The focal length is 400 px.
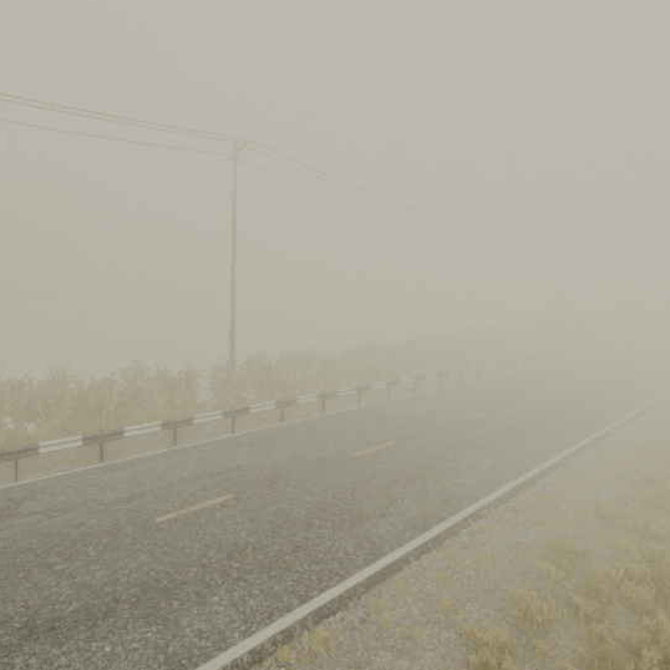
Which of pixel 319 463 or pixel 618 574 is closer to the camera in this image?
pixel 618 574

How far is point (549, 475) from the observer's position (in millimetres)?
12611

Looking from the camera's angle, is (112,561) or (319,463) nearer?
(112,561)

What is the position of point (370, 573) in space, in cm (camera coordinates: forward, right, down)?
(789, 67, 452)

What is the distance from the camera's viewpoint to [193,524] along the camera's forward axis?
28.8 feet

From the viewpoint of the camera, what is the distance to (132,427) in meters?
11.9

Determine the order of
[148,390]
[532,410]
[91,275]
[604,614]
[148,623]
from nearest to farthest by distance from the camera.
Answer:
1. [148,623]
2. [604,614]
3. [148,390]
4. [532,410]
5. [91,275]

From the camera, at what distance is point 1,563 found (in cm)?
740

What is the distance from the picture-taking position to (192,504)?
31.1ft

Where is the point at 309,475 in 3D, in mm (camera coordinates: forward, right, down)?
(11174, -702, 3810)

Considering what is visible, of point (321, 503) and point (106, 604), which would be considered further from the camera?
point (321, 503)

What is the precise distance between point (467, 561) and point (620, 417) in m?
14.0

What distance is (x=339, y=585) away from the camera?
7.53m

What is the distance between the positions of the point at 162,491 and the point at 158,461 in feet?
5.95

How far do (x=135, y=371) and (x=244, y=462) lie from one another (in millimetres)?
9079

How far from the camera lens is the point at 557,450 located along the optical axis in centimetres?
1418

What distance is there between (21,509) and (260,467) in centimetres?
536

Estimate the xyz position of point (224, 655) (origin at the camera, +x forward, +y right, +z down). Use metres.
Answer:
(6.10, -1.60, 4.64)

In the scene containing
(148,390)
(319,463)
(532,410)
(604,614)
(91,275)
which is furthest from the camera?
(91,275)

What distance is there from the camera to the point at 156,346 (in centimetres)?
3190
